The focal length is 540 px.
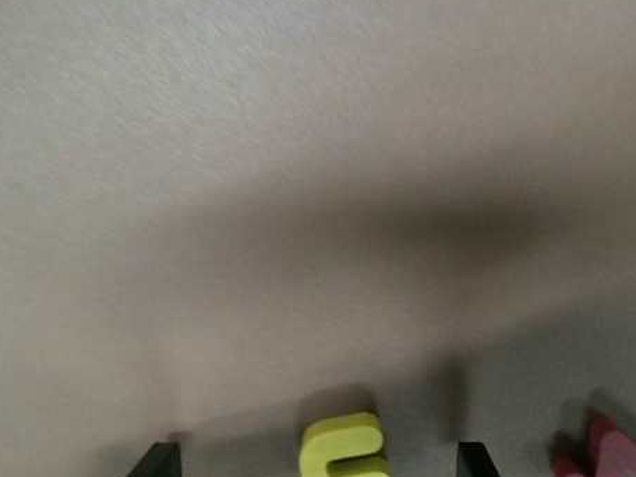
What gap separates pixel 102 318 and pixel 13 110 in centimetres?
5.7

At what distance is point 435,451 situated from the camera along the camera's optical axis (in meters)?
0.153

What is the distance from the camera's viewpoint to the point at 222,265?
145 millimetres

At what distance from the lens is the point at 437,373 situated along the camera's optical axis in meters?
0.148

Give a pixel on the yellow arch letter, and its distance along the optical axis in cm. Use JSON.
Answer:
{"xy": [345, 458], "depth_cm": 15.4}

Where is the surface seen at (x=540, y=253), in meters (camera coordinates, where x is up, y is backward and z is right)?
(-0.004, -0.141, 0.060)

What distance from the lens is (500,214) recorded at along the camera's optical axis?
0.140 m

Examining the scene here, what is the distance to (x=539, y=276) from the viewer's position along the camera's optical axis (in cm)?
14.2

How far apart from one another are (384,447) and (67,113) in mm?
123

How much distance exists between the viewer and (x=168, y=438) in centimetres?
15.5

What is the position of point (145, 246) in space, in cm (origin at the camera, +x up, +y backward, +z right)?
(-0.2, -14.5, -4.5)

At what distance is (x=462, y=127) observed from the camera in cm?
13.6

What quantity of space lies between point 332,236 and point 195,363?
5.2 centimetres

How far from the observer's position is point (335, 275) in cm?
14.4

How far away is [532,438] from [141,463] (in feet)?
0.354
